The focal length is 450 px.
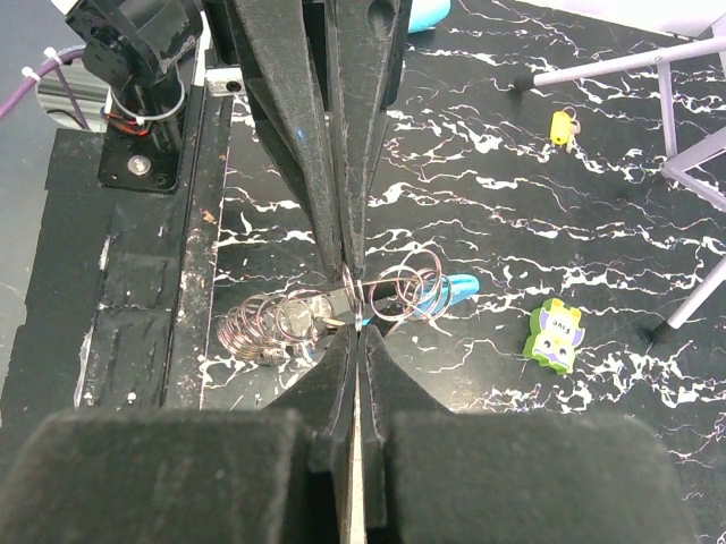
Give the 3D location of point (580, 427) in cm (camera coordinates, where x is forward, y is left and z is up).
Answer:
(3.3, -1.6, -1.1)

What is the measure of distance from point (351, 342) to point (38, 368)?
360 mm

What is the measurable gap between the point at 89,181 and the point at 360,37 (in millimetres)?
385

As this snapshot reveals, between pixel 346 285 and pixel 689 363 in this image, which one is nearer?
pixel 346 285

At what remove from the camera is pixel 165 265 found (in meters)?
0.41

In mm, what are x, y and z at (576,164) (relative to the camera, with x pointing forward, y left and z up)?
(553, -267, 140)

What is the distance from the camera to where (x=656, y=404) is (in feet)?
1.60

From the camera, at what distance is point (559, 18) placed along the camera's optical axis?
0.62 meters

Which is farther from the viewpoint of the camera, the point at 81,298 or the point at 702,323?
the point at 702,323

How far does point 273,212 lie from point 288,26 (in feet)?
1.09

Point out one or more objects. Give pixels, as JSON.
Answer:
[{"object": "keyring", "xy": [284, 323]}, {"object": "bright blue curved clip", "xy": [449, 292]}]

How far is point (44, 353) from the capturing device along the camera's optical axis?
36.5 centimetres

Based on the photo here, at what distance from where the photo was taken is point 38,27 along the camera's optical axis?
441 mm

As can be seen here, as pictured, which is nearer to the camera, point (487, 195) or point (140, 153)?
point (140, 153)

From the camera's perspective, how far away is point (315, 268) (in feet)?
1.44

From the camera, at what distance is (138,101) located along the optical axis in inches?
15.89

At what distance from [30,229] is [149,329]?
0.14 m

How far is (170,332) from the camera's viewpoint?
397 millimetres
